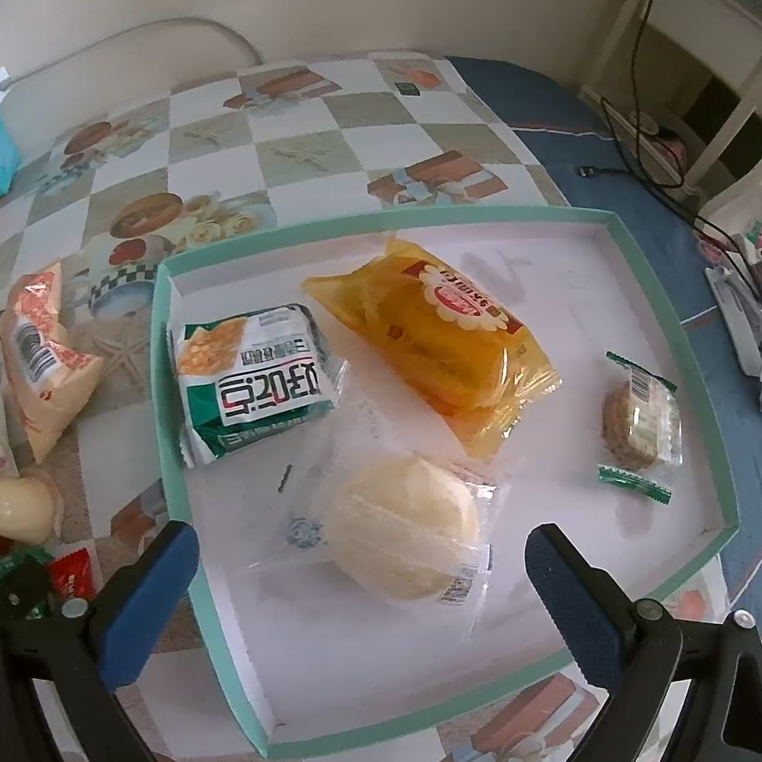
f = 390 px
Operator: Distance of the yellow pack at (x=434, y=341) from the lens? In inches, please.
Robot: Roughly 5.9 in.
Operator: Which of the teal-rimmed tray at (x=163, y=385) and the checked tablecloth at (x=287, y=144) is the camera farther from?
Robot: The checked tablecloth.
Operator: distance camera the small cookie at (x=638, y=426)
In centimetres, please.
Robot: Roughly 16.6 cm.
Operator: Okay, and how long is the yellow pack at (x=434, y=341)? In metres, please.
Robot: Roughly 0.091 m.
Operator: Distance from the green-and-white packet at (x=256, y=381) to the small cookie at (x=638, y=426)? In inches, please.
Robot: Roughly 7.4 in.
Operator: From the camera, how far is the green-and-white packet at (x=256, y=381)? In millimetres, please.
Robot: Roughly 151 mm.
